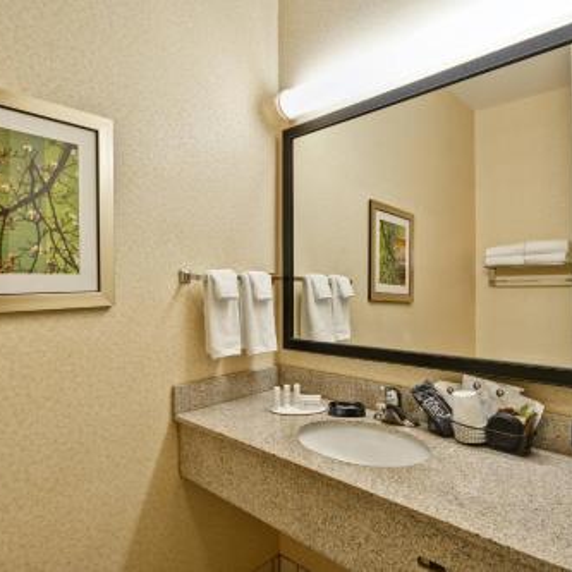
Which is the more distant of the granite countertop and the white hand towel seen at 222,313?
Answer: the white hand towel
Looking at this photo, would you say point 385,177 is nearer to the camera than point 85,456?
Answer: no
How far does point 540,260 lie from the point of view of this shot? I need it in feet. Round it. Don't use digits.
Answer: four feet
What's the depth of point 452,378 in this frame? I need it in feet. Round it. Don't use digits.
Answer: five feet
Give an estimate of the distance between the white hand towel seen at 222,313 and the granite countertop seen at 445,485. I need it in feet. Round it. Don't use digits.
Answer: three feet
how far apart point 85,456 and point 452,378
I need it in feet. Round it. Don't use digits.
Answer: four feet
